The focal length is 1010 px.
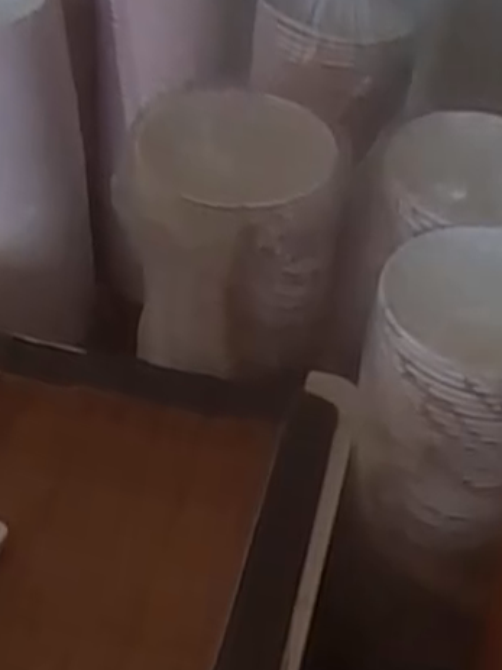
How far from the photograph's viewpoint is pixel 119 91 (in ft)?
4.07

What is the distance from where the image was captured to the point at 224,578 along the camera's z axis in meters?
0.75

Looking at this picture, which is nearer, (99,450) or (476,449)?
(476,449)

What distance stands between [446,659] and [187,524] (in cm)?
30.7

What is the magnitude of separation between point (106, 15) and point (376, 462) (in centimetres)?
66.1

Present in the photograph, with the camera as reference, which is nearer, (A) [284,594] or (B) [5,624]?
(B) [5,624]

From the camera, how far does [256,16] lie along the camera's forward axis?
1085 mm

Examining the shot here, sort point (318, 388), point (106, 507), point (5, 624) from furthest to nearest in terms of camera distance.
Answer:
1. point (318, 388)
2. point (106, 507)
3. point (5, 624)

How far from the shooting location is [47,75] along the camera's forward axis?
1197mm

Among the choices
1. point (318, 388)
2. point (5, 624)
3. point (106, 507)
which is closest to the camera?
point (5, 624)

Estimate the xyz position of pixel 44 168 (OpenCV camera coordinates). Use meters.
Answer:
(-0.243, -0.194, 1.226)

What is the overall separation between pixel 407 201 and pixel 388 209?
0.059 feet

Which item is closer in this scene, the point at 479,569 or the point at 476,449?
the point at 476,449

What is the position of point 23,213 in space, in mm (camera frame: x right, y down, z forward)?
(-250, -133, 1145)

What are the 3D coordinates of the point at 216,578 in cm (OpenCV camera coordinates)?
(-2.6, 18.2, 75.1)

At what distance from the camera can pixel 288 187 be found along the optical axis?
99.7 centimetres

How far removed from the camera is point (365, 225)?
89.7cm

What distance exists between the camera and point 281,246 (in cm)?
82.0

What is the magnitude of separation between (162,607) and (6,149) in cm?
58.9

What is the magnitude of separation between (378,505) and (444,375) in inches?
7.15

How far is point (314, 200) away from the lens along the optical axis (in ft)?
3.13

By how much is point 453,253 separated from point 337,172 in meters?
0.18

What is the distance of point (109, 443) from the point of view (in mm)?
847
